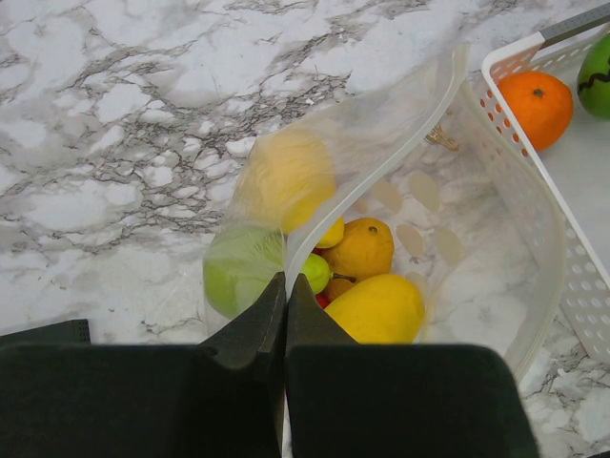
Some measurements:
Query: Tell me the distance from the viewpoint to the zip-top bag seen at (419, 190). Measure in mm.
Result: Roughly 376 millimetres from the viewpoint.
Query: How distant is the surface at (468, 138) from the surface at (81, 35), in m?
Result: roughly 0.439 metres
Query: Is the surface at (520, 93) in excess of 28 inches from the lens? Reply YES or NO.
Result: NO
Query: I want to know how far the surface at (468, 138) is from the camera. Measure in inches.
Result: It's 15.2 inches away.
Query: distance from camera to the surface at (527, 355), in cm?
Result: About 33.6 centimetres from the camera.
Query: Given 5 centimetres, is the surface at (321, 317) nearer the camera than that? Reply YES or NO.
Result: NO
